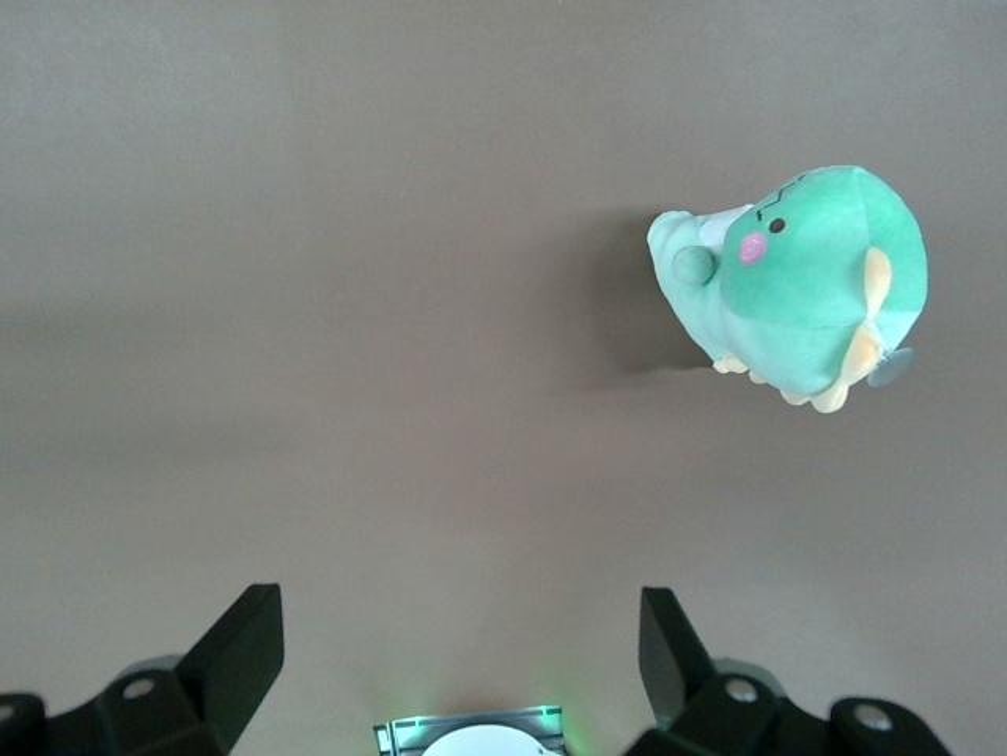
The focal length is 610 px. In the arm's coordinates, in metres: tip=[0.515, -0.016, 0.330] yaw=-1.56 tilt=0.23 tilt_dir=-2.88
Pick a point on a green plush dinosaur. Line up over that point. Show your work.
Green plush dinosaur: pixel (803, 284)
Spot straight below the gripper: (463, 314)
Offset right in the image ≈ 0.175 m
Offset up in the image ≈ 0.052 m
Image right, in the arm's axes = (cos(yaw), sin(yaw)) = (cos(-1.56), sin(-1.56)) = (0.011, -1.000)
Image up, in the arm's axes = (-sin(yaw), cos(yaw)) = (1.000, 0.011)
Move = offset right × image right + offset up × image up = 0.175 × (0.011, -1.000) + 0.052 × (1.000, 0.011) = (0.054, -0.174) m
Goal = tip + move = (0.515, -0.016) + (0.054, -0.174) = (0.569, -0.190) m
Distance to move = √(0.054² + (-0.174)²) = 0.182 m
Lined up already (within 0.02 m)? 0.182 ≥ 0.02, so no
